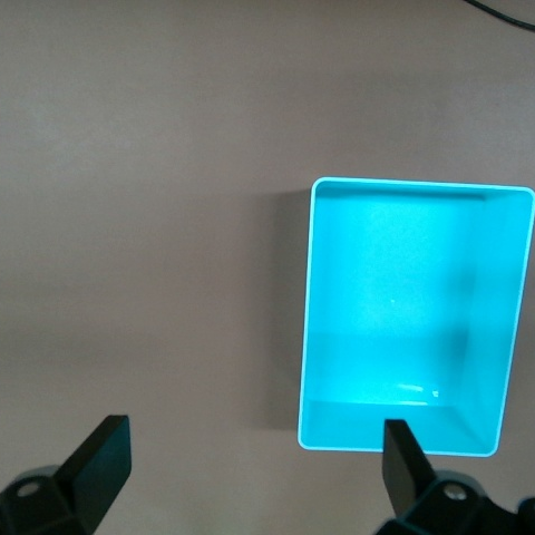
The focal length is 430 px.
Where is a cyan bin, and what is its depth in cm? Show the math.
Location: (420, 186)
Opposite edges: (305, 312), (517, 323)
Size in the image = sqrt((517 - 305)^2 + (323 - 312)^2) = 212 px
True size ≈ 25.9 cm
Depth = focal length * true size / size in the image = 430 * 25.9 / 212 = 52.5 cm
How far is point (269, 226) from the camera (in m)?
0.564
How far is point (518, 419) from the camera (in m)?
0.618
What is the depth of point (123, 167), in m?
0.550
